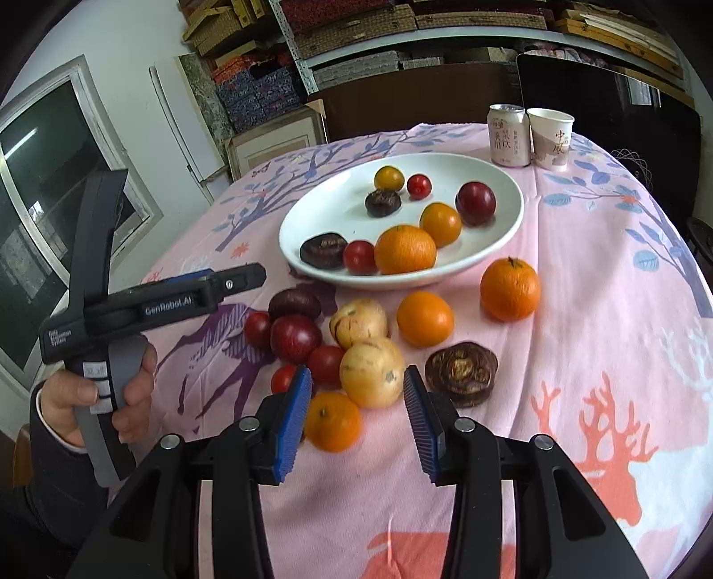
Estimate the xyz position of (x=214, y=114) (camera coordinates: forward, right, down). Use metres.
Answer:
(1.164, -0.848, -1.114)

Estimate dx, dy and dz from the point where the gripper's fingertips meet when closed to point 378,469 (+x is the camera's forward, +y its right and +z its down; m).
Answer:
(0.008, 0.010, 0.059)

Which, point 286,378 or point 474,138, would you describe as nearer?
point 286,378

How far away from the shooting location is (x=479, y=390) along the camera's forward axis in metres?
0.136

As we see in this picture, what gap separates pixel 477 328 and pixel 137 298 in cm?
21.4

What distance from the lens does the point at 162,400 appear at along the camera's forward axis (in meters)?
0.218

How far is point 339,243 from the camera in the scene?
24.7cm

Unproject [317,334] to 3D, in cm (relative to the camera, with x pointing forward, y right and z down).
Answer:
(19.5, -2.9, 2.2)

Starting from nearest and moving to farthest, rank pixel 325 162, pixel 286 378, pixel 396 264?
pixel 286 378, pixel 396 264, pixel 325 162

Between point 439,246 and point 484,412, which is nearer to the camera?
point 484,412

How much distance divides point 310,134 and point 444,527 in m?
1.366

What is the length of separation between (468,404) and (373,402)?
0.178ft

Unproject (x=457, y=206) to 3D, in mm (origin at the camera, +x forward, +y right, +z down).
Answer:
(238, 95, -92)

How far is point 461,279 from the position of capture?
213 mm

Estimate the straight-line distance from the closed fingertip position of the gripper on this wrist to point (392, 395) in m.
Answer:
0.032

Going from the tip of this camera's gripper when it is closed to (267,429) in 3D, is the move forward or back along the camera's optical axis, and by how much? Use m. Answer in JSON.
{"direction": "back", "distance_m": 0.054}

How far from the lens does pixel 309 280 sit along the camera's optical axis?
0.876ft

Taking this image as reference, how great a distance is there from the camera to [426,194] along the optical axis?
0.295 meters

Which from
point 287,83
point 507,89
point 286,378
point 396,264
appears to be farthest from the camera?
point 287,83

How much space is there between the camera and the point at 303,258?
246 mm

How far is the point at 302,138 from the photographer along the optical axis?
1.117 m

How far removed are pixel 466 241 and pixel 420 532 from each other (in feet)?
0.751

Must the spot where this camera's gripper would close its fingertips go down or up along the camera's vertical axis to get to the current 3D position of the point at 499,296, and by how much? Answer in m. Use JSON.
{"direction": "up", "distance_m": 0.041}

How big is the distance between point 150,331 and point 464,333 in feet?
1.279

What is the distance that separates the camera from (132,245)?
0.969 m

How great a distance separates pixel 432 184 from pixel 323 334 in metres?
0.235

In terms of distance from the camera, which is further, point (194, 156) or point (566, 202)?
point (194, 156)
